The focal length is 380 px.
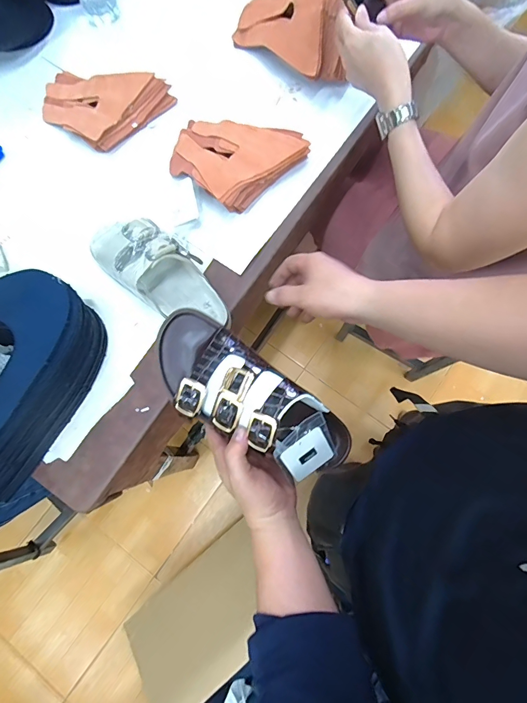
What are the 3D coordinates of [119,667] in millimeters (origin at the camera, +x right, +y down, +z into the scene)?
(-410, 898, 1067)

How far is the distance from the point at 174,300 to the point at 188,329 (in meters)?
0.132

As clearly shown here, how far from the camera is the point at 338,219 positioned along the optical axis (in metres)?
0.784

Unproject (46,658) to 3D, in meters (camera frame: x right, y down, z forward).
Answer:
(-0.620, 0.876, 1.072)

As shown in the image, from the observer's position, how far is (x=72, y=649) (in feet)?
3.540

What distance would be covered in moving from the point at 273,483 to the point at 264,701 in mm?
166

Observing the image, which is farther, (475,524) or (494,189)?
(494,189)

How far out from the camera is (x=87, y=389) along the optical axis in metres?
0.510

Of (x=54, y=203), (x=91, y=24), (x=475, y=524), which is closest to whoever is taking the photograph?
(x=475, y=524)

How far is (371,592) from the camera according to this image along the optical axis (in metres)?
0.324

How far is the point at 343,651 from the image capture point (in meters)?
0.304

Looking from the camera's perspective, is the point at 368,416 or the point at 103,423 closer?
the point at 103,423

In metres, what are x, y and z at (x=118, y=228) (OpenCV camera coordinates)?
(-0.213, -0.180, 0.550)

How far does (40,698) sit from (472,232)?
150.2 cm

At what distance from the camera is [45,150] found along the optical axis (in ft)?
2.025

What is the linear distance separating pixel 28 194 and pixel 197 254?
0.306m

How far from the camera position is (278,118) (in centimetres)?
62.5

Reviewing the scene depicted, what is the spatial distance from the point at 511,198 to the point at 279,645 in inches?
18.46

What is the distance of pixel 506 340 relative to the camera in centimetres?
30.7

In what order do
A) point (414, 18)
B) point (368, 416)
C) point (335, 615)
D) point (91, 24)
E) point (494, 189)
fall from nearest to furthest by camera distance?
point (335, 615) < point (494, 189) < point (414, 18) < point (91, 24) < point (368, 416)

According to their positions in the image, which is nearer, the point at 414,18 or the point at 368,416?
the point at 414,18

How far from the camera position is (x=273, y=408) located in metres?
0.360

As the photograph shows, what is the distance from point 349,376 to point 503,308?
0.948m
